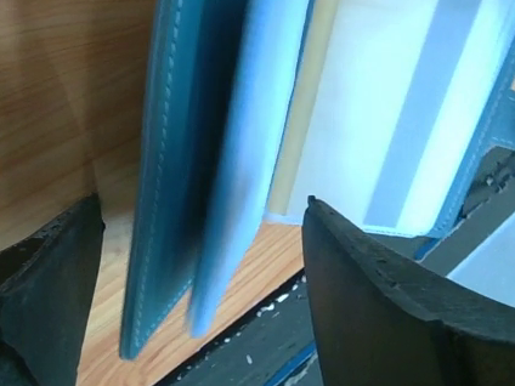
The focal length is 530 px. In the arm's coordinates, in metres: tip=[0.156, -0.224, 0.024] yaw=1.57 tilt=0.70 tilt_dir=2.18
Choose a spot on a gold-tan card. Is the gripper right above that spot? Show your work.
Gold-tan card: pixel (301, 91)
Where the gripper would land: (201, 206)
Error right in the picture: about 0.042 m
Error up in the picture: about 0.024 m
Picture right, in the arm's axes = (cos(yaw), sin(yaw)) = (cos(1.57), sin(1.57)) = (0.001, 1.000)
Picture up, in the arm's axes = (-sin(yaw), cos(yaw)) = (-1.000, 0.001)
Move = error right * picture right + error up * picture up = 0.042 * (0.001, 1.000) + 0.024 * (-1.000, 0.001) = (-0.024, 0.042) m
Target = tip + move = (0.156, -0.224) + (-0.024, 0.042) = (0.132, -0.182) m
Distance to move = sqrt((-0.024)^2 + 0.042^2) = 0.048 m
Lined up (within 0.02 m)? 0.048 >= 0.02, so no
